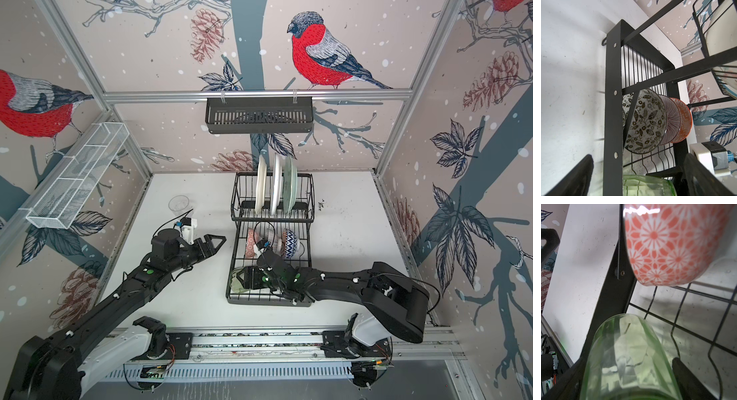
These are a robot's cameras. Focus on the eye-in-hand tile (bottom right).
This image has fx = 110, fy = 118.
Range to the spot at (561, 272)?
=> Depth: 0.379 m.
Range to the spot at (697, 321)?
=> Depth: 0.131 m.
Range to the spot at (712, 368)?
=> Depth: 0.121 m.
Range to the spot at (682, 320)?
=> Depth: 0.139 m.
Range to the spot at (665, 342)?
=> Depth: 0.147 m.
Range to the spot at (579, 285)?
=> Depth: 0.294 m.
